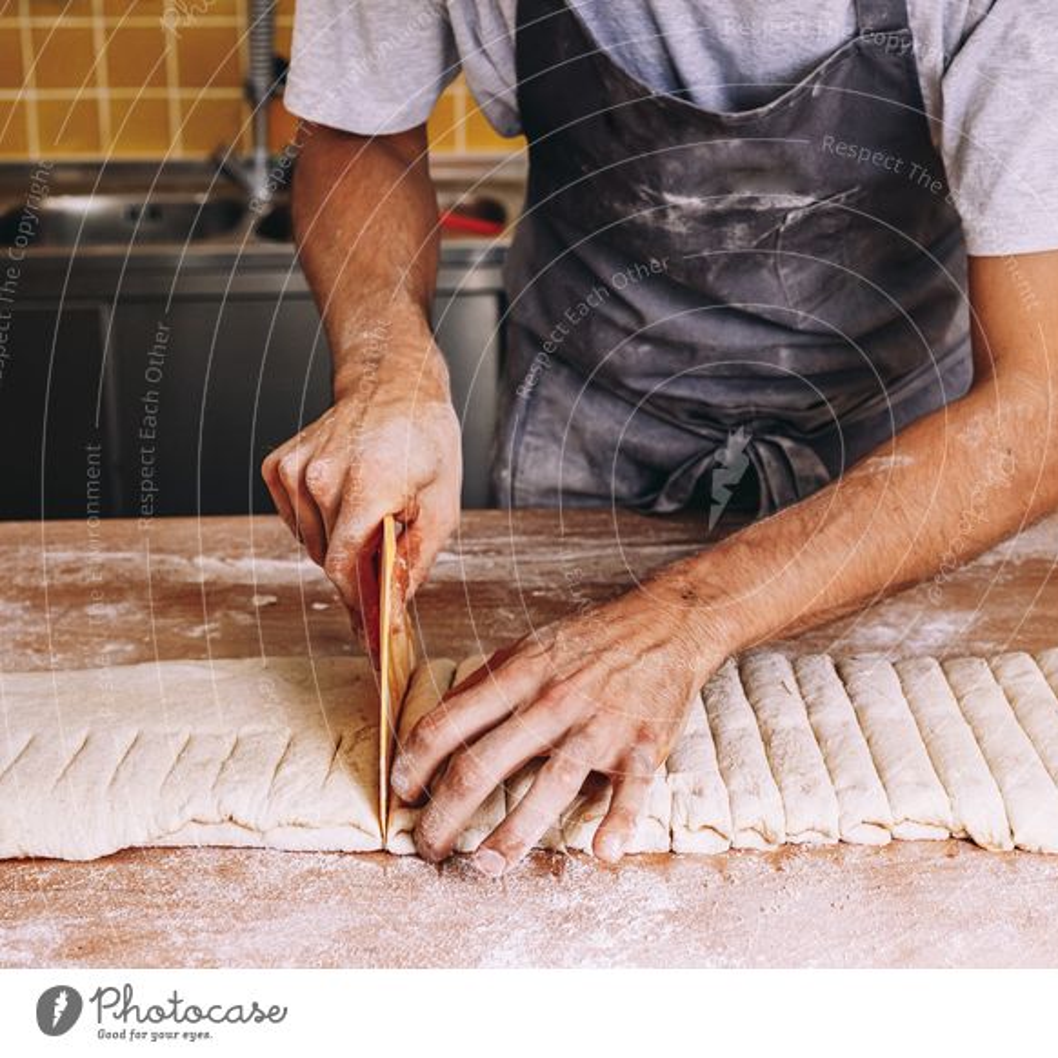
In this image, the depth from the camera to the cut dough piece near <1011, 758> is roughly 4.3 ft.
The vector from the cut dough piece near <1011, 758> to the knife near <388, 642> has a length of 1.1 ft.
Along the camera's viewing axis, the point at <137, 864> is 4.1 ft out.
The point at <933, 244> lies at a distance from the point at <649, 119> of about 0.7 ft.
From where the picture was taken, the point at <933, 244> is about 5.4 ft away.
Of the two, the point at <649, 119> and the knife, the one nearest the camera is the knife.
